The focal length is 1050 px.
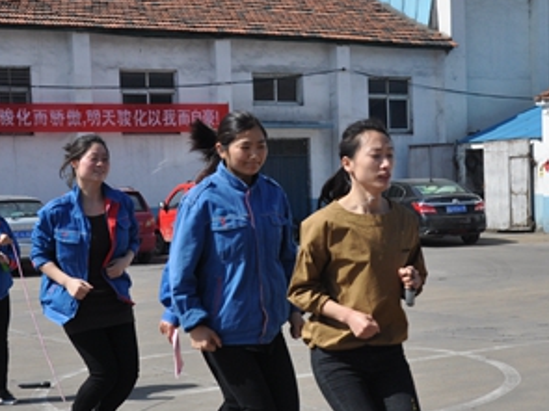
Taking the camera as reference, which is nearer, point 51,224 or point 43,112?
point 51,224

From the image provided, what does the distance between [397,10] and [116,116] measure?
11.3 metres

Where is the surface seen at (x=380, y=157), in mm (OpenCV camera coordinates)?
(457, -208, 4511)

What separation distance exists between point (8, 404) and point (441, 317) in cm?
590

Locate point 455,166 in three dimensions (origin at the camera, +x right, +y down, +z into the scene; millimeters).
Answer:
(5470, -1189, 31631)

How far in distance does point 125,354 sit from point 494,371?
12.6ft

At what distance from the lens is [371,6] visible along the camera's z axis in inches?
1339

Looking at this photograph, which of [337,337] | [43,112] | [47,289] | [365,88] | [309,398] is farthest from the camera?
[365,88]

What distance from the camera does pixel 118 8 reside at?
94.2 feet

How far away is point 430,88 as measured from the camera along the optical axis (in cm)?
3276

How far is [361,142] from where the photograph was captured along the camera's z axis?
456 cm

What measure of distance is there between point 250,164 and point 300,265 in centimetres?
61

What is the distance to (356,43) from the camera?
31270 millimetres

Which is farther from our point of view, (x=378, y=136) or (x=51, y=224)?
(x=51, y=224)

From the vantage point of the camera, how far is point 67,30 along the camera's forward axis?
27362 mm

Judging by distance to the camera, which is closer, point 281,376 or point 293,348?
point 281,376

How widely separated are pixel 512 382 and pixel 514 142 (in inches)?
870

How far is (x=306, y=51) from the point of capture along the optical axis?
30793mm

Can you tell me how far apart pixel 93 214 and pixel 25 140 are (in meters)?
21.5

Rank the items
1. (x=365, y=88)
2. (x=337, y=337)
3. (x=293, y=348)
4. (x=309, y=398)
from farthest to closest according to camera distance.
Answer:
(x=365, y=88)
(x=293, y=348)
(x=309, y=398)
(x=337, y=337)

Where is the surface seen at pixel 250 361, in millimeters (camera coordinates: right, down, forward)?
(-108, 699, 4678)

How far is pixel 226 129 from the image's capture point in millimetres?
4912

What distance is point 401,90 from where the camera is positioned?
32.6m
